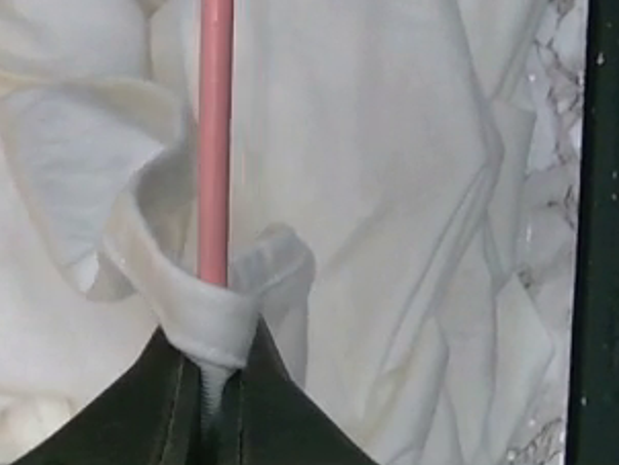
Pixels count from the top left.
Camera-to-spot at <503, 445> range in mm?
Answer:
305 millimeters.
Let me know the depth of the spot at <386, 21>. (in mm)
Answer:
269 millimeters.
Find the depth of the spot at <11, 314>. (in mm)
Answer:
258 millimeters.
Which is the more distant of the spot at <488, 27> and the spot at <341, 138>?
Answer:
The spot at <488, 27>.
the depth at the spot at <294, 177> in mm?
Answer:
256 millimeters.
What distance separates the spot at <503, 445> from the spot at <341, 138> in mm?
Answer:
135 millimeters.
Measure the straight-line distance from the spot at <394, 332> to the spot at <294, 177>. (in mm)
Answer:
58 millimeters.
